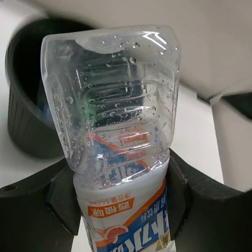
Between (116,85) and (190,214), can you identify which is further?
(116,85)

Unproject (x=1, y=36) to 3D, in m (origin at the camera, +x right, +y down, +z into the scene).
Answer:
(-0.348, -0.251, 0.587)

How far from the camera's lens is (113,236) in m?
0.098

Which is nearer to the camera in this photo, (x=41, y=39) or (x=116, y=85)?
(x=116, y=85)

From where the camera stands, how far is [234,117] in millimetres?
1008

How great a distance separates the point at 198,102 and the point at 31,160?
81.1 centimetres

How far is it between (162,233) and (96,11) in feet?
2.386

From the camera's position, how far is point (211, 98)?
1102 mm

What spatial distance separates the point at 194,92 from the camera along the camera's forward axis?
1.042 m

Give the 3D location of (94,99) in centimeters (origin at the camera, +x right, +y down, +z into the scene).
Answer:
(-1.6, -1.4, 10.4)

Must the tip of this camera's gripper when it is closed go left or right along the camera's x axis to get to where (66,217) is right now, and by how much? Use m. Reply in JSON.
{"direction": "left", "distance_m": 0.025}

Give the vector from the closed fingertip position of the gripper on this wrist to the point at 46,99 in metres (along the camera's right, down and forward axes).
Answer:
(-0.151, -0.068, 0.246)

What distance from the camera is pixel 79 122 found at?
0.108 m

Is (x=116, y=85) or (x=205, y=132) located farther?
(x=205, y=132)

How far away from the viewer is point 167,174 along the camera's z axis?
0.105 m

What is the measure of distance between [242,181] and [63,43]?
1006 mm

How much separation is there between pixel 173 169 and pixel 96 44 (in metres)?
0.072

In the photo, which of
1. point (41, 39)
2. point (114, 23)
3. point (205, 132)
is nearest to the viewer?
point (41, 39)

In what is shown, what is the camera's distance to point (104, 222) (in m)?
0.094

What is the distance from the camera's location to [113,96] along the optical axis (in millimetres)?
106

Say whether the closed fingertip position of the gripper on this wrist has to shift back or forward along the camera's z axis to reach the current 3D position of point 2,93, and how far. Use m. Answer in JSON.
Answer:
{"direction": "forward", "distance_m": 0.384}

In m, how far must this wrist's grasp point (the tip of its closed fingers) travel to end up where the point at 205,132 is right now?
0.894

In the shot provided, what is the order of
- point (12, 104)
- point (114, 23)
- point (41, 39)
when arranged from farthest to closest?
point (114, 23), point (41, 39), point (12, 104)

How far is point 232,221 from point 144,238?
2.80 inches

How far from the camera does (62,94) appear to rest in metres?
0.106

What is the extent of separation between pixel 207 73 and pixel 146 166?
947 millimetres

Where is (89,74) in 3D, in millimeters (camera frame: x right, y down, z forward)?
(-18, -26, 103)
